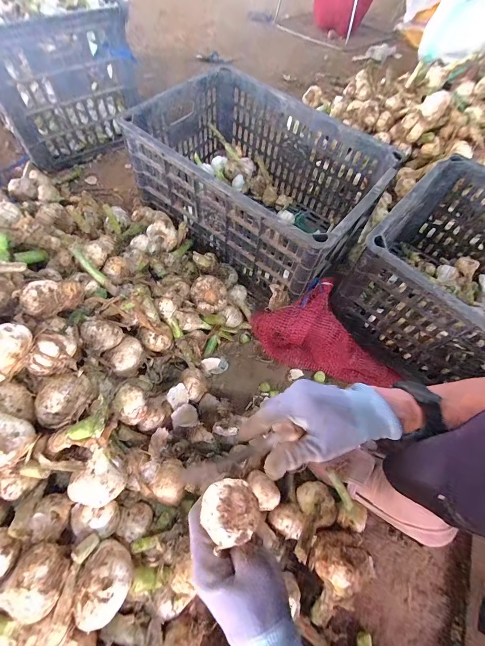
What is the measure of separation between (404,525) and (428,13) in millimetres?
1969

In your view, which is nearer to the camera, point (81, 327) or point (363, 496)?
point (81, 327)

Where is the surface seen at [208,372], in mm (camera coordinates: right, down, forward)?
(-62, 90, 527)

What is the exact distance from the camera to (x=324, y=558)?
1.203 feet

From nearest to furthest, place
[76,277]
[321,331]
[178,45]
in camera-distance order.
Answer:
1. [76,277]
2. [321,331]
3. [178,45]

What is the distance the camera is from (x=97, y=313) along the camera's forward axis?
396 mm

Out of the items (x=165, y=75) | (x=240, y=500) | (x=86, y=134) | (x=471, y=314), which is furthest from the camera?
(x=165, y=75)

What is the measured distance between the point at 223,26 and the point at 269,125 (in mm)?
987

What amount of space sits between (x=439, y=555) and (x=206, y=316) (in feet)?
1.64

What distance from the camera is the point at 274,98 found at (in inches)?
22.92

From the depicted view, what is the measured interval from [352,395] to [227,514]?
0.16m

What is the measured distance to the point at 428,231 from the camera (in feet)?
2.04

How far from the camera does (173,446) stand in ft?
1.37

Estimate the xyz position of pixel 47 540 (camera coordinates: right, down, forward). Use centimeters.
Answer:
(-19.3, 21.4, 28.5)

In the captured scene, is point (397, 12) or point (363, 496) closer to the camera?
point (363, 496)

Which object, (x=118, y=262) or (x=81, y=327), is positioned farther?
(x=118, y=262)

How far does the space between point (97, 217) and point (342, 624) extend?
2.594ft

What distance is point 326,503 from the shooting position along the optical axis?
406 millimetres

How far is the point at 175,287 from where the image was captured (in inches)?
19.52

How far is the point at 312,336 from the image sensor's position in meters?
0.50

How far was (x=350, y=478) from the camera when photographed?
407mm

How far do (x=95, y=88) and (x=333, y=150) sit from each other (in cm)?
58.2

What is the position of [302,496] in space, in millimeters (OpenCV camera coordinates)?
(87, 250, 417)
